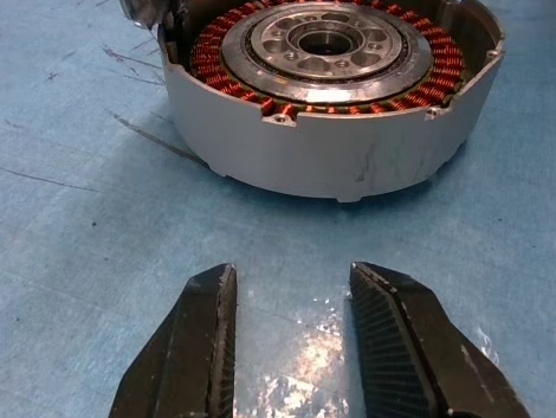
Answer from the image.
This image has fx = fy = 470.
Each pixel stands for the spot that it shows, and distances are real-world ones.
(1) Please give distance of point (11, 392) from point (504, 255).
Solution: ~11.7 centimetres
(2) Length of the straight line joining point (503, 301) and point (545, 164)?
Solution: ~5.8 centimetres
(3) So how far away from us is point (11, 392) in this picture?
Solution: ~8.7 centimetres
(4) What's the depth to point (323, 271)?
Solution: ~11.2 centimetres
